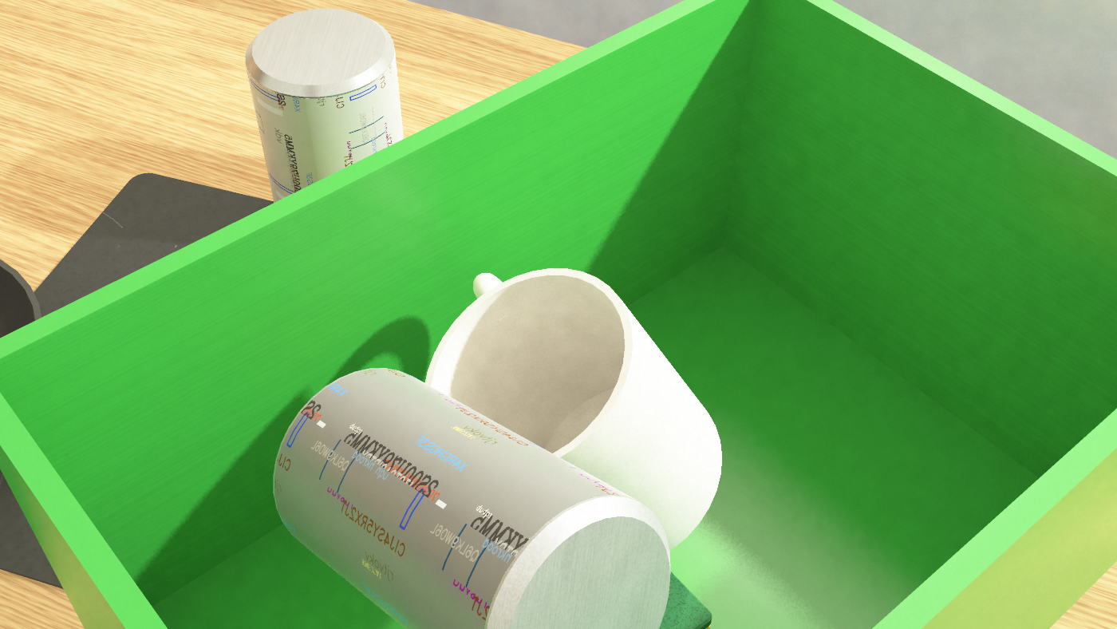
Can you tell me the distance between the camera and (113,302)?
0.42 m

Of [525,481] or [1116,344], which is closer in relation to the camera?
[525,481]

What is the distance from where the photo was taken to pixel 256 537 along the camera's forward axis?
0.55m

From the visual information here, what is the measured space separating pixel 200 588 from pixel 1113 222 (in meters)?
0.40

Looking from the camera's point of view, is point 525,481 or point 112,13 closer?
point 525,481

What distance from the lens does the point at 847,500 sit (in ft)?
1.86

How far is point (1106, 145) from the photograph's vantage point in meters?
0.89

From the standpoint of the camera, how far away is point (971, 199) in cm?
52.8

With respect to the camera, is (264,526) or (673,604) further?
(264,526)

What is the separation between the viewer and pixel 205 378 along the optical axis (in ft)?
1.53

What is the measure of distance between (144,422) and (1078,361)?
0.38 meters

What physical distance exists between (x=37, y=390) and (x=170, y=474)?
0.267ft

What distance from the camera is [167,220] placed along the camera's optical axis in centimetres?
69.2

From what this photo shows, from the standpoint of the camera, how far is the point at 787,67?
0.58 meters

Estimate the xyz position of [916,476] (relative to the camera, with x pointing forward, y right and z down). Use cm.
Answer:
(57.6, 16.6, 7.5)

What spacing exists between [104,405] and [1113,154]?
28.76 inches

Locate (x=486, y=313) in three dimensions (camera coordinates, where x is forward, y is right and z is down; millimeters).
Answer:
(474, -27, 0)

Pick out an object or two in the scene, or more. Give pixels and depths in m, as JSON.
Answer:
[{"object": "mug", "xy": [565, 375], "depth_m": 0.516}]
